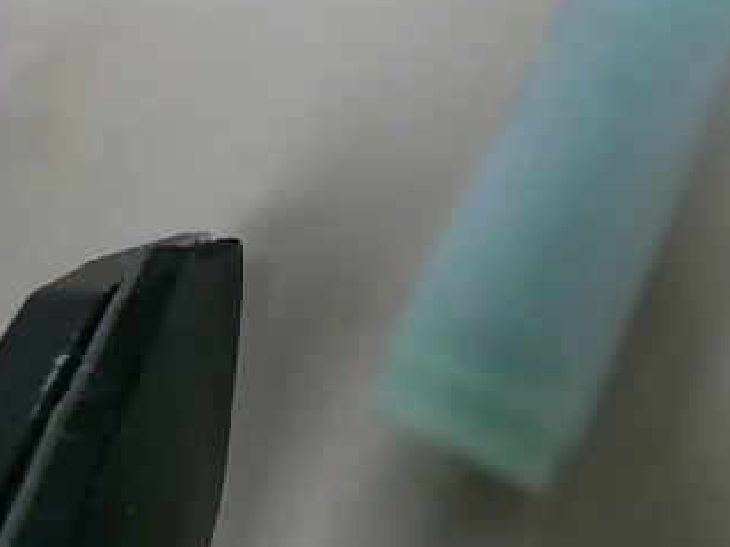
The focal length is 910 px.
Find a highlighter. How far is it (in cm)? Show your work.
Pixel: (614, 138)
Edge pixels: (529, 79), (697, 151)
Span in pixels = √((697 - 529)² + (151 - 79)²) = 183 px
Physical span ≈ 2.3 cm
Depth = focal length · physical span / span in pixels = 910 · 2.3 / 183 = 11.4 cm
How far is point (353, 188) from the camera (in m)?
0.120
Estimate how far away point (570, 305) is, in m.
0.101
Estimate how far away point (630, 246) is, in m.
0.106
